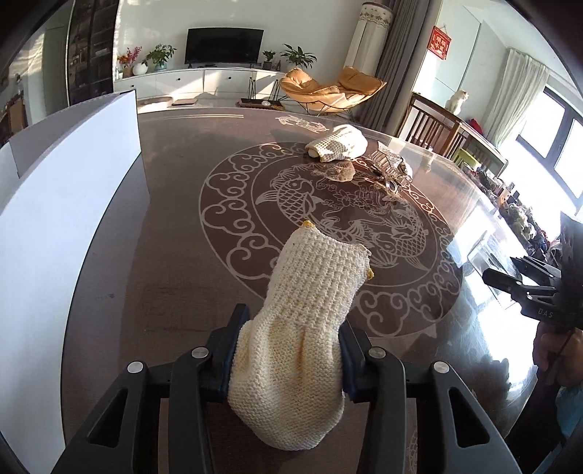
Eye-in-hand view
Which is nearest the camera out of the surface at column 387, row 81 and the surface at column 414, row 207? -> surface at column 414, row 207
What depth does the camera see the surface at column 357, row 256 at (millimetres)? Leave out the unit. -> 99
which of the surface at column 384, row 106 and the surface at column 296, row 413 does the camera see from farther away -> surface at column 384, row 106
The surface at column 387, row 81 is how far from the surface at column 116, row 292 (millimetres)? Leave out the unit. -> 2924
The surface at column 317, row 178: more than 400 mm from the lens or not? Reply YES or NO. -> NO
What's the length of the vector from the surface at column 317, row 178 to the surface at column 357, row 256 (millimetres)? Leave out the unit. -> 200
